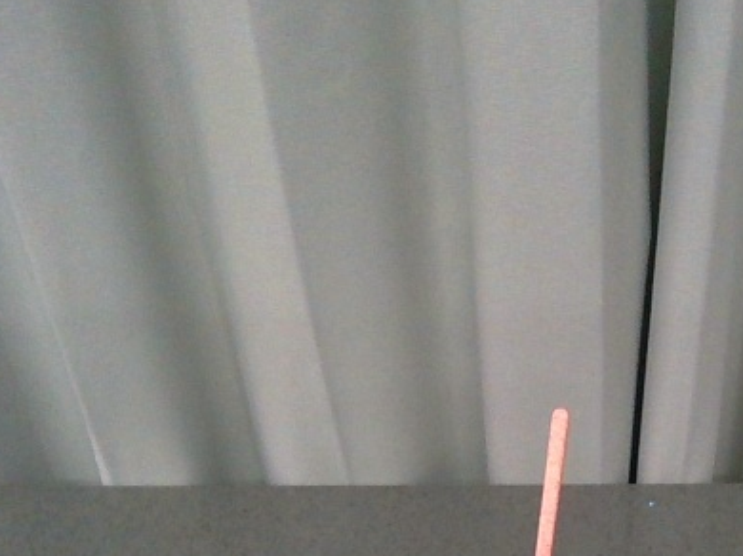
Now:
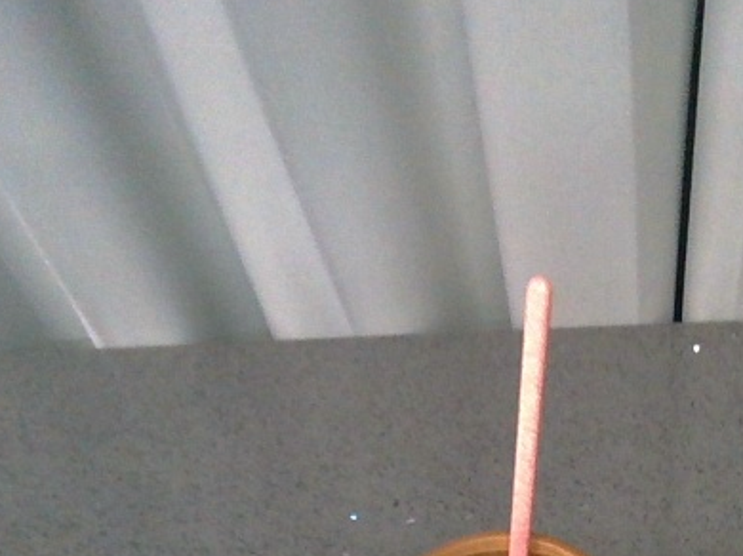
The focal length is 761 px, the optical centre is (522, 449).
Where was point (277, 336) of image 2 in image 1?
[277, 482]
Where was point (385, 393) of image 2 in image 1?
[378, 532]
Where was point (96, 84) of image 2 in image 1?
[160, 262]
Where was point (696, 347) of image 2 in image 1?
[651, 503]
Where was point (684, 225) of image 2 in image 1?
[640, 402]
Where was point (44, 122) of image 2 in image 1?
[111, 289]
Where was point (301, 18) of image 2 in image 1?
[345, 224]
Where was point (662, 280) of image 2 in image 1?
[621, 447]
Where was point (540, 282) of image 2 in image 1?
[561, 412]
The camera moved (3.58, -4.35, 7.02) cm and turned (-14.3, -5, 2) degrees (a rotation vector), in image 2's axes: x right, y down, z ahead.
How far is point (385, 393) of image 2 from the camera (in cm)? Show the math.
Same point in image 1: (378, 532)
Lens distortion: small
With the camera's turn undone = (378, 532) rotated by (14.3, 5, -2) degrees = (445, 345)
Disparity in x = 445 - 385 = 60 px
Pixels from centre = 445 - 522 = -77 px
Depth = (focal length * move right - pixels from centre * move ahead) / disparity = (761 * 3.58 - (-77) * 7.02) / 60 = (2724.38 - (-540.54)) / 60 = 3264.92 / 60 = 54.4 cm
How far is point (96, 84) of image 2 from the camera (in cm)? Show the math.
Same point in image 1: (160, 262)
Lens distortion: small
With the camera's turn undone = (160, 262) rotated by (14.3, 5, -2) degrees = (199, 68)
Disparity in x = 199 - 96 = 103 px
Pixels from centre = 199 - 522 = -323 px
Depth = (focal length * move right - pixels from centre * move ahead) / disparity = (761 * 3.58 - (-323) * 7.02) / 103 = (2724.38 - (-2267.46)) / 103 = 4991.84 / 103 = 48.5 cm
